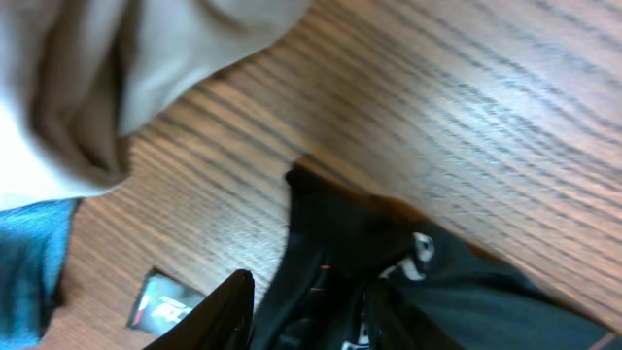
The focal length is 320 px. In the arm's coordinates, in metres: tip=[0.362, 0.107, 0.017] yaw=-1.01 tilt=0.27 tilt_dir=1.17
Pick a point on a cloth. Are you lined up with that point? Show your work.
Cloth: pixel (102, 57)
Spot straight below the gripper: (318, 255)
Gap right in the image ≈ -0.036 m
Gap up in the image ≈ 0.063 m
Image right, in the arm's axes = (cos(yaw), sin(yaw)) = (cos(-1.01), sin(-1.01)) = (0.532, -0.847)
Image up, in the arm's axes = (-sin(yaw), cos(yaw)) = (0.847, 0.532)
Move = gap right × image right + gap up × image up = -0.036 × (0.532, -0.847) + 0.063 × (0.847, 0.532) = (0.034, 0.064) m
New position = tip + move = (0.362, 0.107) + (0.034, 0.064) = (0.396, 0.171) m
Length of the move = √(0.034² + 0.064²) = 0.072 m
Lined up (within 0.02 m)? 0.072 ≥ 0.02, so no
